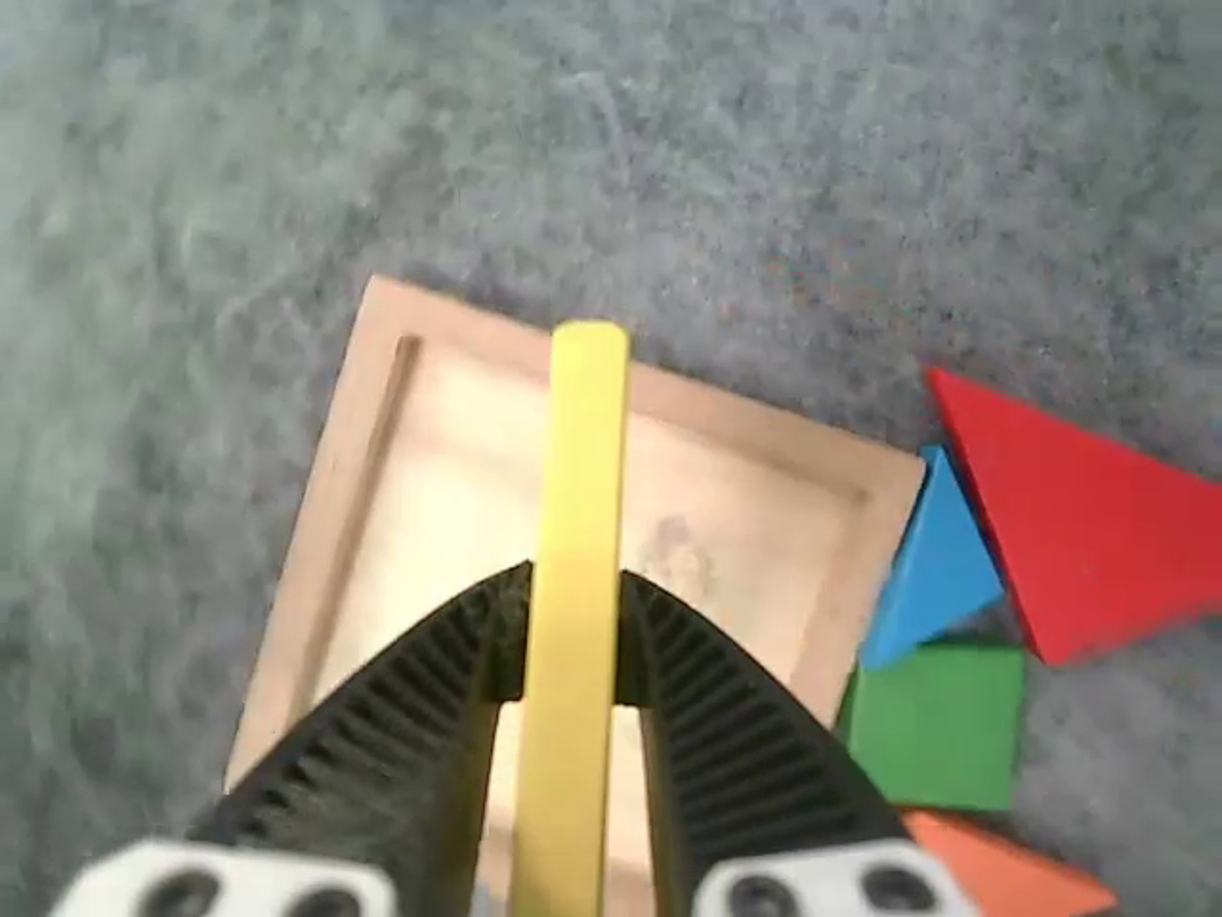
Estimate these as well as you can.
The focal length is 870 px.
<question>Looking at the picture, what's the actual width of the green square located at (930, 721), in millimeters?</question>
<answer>about 35 mm</answer>
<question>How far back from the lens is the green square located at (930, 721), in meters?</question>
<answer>about 0.185 m</answer>
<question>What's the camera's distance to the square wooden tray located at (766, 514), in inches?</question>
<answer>about 7.4 in</answer>
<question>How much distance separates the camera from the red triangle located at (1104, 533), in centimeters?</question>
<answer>about 18.2 cm</answer>
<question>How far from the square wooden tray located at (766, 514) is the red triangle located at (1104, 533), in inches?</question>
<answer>about 2.7 in</answer>
